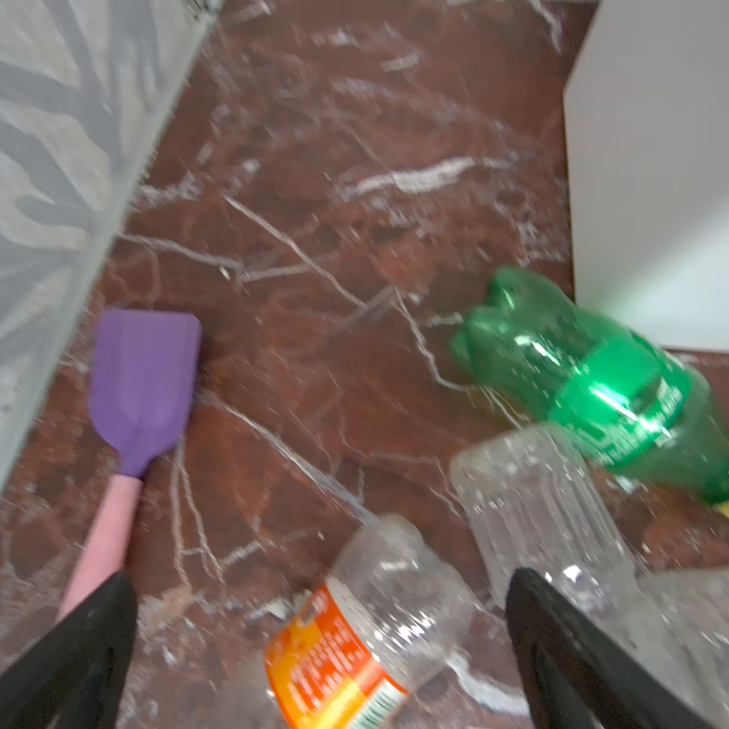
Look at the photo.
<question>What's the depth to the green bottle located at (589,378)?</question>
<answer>19.6 cm</answer>
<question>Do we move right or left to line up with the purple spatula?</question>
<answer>Left</answer>
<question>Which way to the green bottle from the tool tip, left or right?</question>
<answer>Right</answer>
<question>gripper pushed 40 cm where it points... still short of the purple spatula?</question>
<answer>No</answer>
